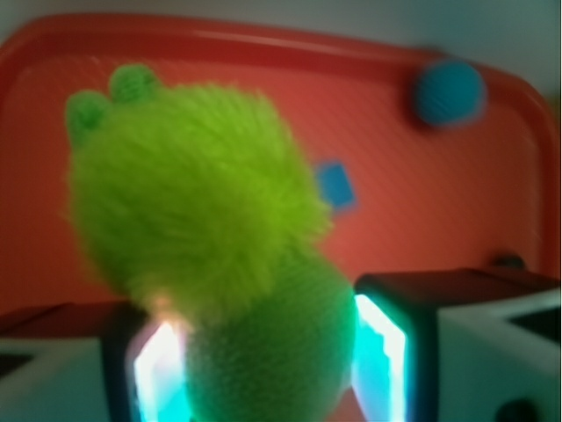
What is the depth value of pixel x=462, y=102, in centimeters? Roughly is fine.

~15 cm

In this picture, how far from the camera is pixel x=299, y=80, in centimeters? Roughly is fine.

~17 cm

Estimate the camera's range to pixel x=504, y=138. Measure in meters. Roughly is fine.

~0.19 m

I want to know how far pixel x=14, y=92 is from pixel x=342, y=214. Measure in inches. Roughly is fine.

~8 in

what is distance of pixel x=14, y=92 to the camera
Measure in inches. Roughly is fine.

~6 in

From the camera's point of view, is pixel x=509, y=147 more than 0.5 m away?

No

